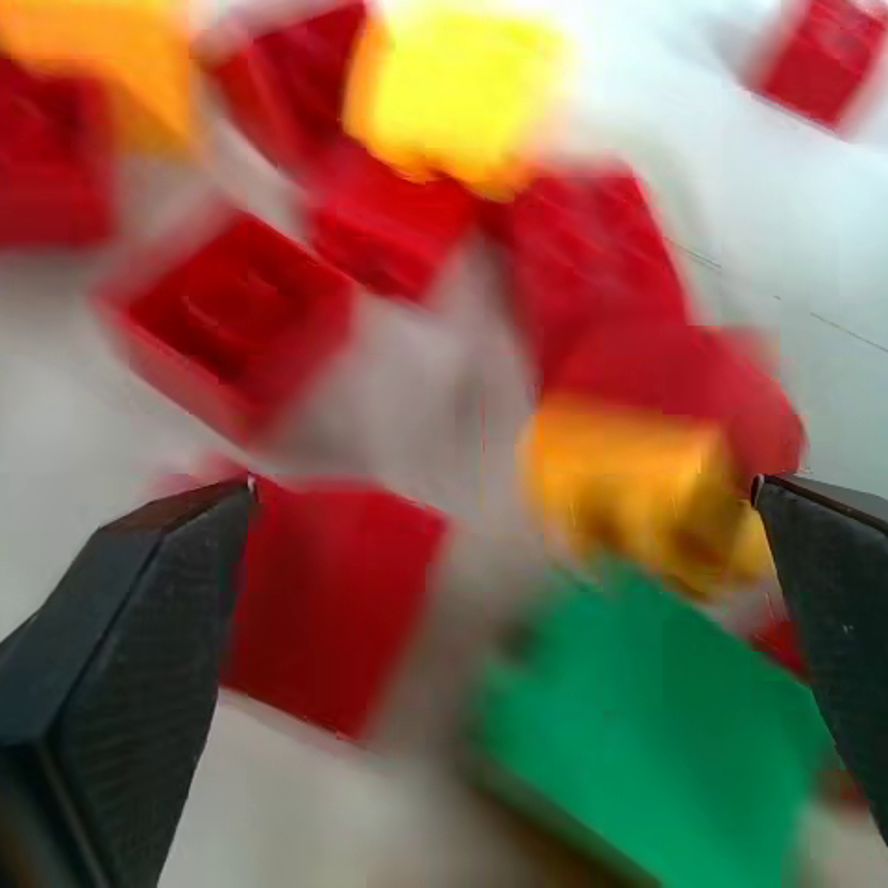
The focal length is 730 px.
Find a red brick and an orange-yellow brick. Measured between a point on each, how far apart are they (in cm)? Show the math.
Red brick: at (328, 600), depth ≈ 10.2 cm
Orange-yellow brick: at (641, 491), depth ≈ 10.1 cm
Difference in the image plane ≈ 4.6 cm
Depth difference = 10.2 − 10.1 = 0.1 cm
Total distance = √(difference in the image plane² + depth difference²) = √(4.6² + 0.1²) = 4.6 cm
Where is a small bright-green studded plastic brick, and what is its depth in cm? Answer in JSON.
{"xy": [661, 733], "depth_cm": 9.5}
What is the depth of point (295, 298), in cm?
12.8
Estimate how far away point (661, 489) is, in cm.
10.0
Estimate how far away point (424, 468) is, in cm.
13.6
